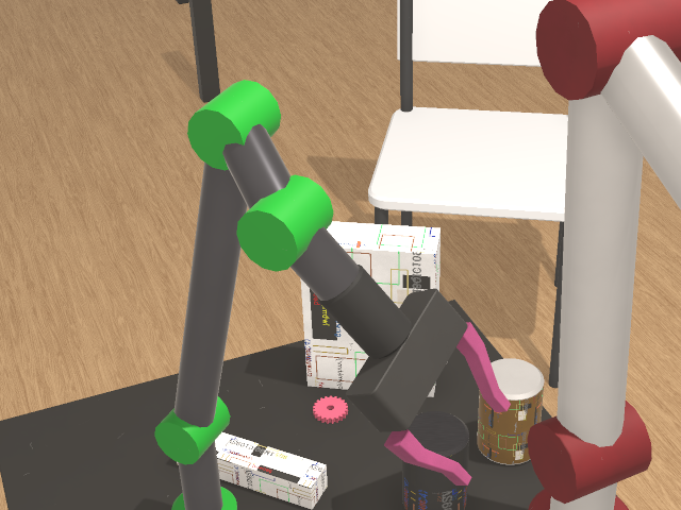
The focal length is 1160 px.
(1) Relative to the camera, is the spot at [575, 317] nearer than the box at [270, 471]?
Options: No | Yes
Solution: Yes
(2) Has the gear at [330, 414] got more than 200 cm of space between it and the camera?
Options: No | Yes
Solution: No
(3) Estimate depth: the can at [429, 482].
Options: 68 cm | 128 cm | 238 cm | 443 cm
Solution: 128 cm
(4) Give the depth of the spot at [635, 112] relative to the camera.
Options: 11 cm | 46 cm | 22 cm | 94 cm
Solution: 94 cm
